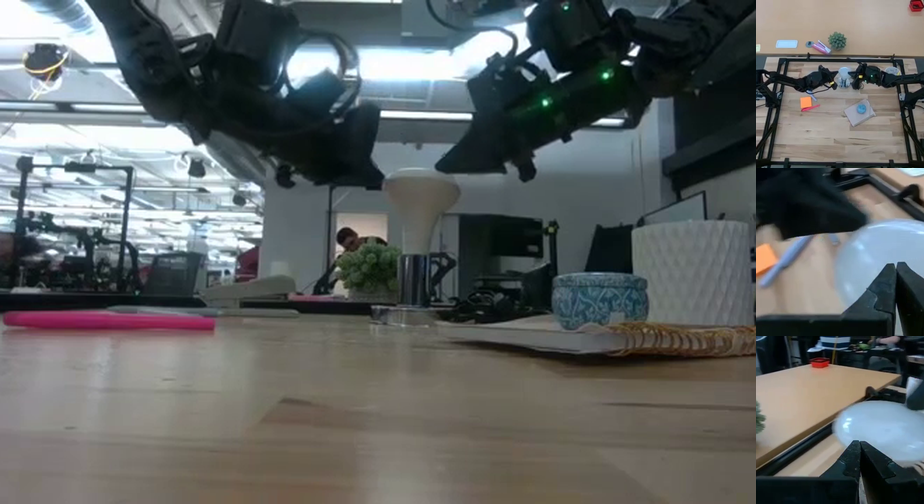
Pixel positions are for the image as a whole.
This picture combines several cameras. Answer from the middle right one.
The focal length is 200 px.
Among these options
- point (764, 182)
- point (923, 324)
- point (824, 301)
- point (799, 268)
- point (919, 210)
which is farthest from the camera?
point (919, 210)

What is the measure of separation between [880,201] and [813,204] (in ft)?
1.10

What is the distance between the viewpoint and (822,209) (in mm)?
159

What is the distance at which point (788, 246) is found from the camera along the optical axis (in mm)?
403

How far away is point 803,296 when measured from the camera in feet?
1.03

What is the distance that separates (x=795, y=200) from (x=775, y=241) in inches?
10.87

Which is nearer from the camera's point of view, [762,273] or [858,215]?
[858,215]

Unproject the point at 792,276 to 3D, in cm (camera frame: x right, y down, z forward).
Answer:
(-7.7, 4.0, 34.8)

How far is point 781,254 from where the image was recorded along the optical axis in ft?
1.28

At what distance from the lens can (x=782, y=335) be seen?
0.125ft

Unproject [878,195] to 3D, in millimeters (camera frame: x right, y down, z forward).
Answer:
(98, -144, 482)

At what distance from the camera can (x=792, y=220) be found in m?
0.17

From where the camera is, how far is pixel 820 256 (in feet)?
1.21

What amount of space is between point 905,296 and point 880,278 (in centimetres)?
1.3

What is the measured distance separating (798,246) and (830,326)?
36.0cm

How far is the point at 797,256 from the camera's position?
0.38m

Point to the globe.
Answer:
(901, 255)

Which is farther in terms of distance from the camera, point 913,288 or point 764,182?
point 764,182
